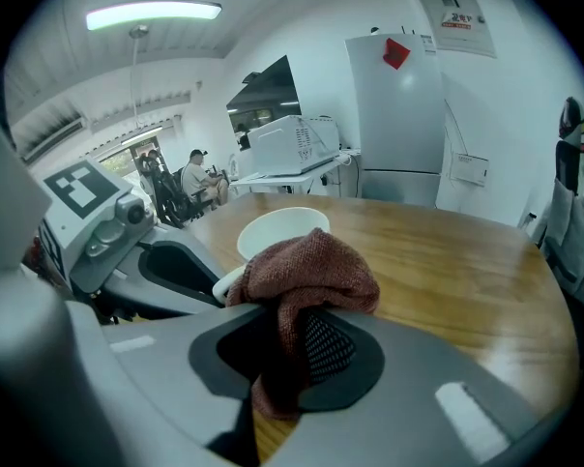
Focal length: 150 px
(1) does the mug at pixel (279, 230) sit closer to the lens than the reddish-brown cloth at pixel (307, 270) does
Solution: no
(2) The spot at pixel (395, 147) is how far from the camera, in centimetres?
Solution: approximately 67.1 cm
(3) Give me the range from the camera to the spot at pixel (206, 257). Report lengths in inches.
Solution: approximately 5.1 in
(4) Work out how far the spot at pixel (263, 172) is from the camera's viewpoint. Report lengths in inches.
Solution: approximately 29.1 in
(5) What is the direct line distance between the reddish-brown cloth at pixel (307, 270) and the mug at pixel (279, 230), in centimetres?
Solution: approximately 8.3 cm
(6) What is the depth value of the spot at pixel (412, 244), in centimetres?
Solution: approximately 20.6 cm
